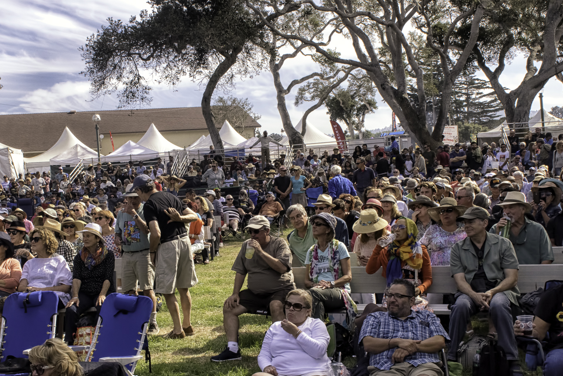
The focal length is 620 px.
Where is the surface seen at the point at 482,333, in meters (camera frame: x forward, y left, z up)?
(6.56, -2.06, -1.51)

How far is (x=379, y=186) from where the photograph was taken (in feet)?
35.8

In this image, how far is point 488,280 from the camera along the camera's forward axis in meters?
5.74

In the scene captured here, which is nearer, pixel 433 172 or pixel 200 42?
pixel 433 172

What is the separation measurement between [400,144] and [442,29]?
5.77m

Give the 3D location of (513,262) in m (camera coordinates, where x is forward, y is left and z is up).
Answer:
(5.71, -2.05, -0.67)

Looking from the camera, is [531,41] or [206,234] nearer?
[206,234]

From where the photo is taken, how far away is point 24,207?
16420mm

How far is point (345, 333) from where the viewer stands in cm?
593

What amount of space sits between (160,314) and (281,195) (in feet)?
25.4

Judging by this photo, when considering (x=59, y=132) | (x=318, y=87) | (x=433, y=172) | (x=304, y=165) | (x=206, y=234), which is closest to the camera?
(x=206, y=234)

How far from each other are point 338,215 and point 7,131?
5567 centimetres

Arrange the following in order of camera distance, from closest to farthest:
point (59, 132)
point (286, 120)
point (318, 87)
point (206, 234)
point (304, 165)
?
point (206, 234) < point (304, 165) < point (286, 120) < point (318, 87) < point (59, 132)

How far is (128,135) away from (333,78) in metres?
27.2

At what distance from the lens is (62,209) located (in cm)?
1022

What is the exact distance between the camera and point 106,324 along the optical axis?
218 inches

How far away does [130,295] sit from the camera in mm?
5557

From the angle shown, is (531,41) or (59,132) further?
(59,132)

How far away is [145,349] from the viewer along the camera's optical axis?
563 centimetres

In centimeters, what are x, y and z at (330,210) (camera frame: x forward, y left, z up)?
(755, -57, -27)

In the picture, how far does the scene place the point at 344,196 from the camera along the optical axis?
9.44 meters

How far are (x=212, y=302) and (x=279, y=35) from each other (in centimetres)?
1648

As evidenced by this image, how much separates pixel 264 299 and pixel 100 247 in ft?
6.03
